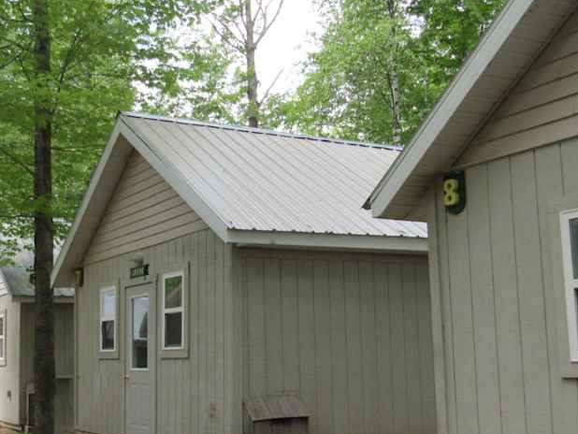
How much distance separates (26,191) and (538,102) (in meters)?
11.2

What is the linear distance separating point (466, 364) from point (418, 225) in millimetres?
4996

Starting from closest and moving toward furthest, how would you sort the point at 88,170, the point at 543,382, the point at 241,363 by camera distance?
the point at 543,382
the point at 241,363
the point at 88,170

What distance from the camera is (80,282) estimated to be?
14815 mm

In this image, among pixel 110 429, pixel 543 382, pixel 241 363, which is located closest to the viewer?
pixel 543 382

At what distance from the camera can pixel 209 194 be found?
390 inches

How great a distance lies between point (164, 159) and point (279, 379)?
135 inches

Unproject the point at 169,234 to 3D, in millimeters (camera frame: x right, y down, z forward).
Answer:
(-1809, 267, 11532)

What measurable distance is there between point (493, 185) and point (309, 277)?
443 centimetres

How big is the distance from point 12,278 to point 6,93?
7072 mm

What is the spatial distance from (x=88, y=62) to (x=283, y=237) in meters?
6.96

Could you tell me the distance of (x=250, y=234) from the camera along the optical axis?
939 cm

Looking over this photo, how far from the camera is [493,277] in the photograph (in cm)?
630

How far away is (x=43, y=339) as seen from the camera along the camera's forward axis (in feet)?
46.5

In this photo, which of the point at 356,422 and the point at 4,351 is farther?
the point at 4,351

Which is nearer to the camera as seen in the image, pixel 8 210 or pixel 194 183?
pixel 194 183

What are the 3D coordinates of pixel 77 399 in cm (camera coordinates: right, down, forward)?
(-411, 355, 1456)

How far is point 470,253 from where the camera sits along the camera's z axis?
6527 millimetres

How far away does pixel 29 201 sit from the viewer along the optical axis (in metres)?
13.5

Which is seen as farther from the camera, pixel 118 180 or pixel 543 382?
pixel 118 180

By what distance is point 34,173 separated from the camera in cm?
1426

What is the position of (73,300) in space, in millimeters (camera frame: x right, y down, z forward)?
(-5108, 1984, 17850)

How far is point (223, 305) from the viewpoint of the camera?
9999mm
